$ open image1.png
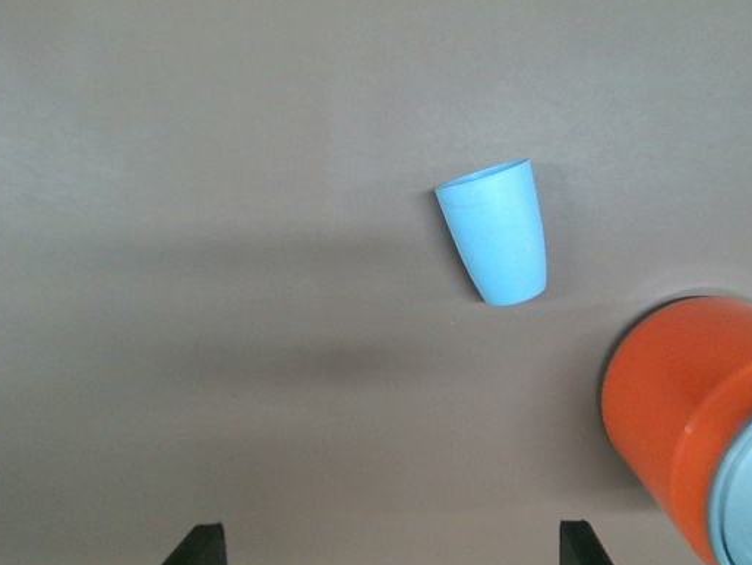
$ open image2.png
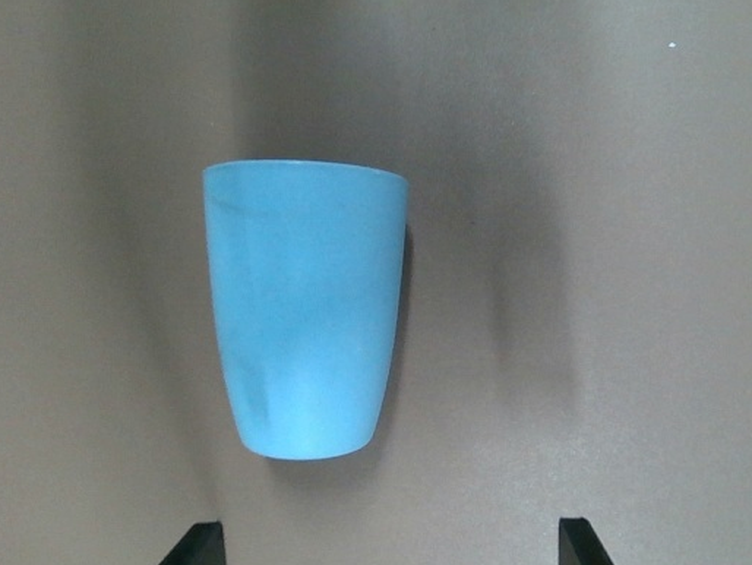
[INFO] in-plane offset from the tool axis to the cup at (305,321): 3 cm left / 6 cm up
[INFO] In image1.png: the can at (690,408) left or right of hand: right
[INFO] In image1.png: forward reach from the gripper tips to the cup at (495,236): 28 cm
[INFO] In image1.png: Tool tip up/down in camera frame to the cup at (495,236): up
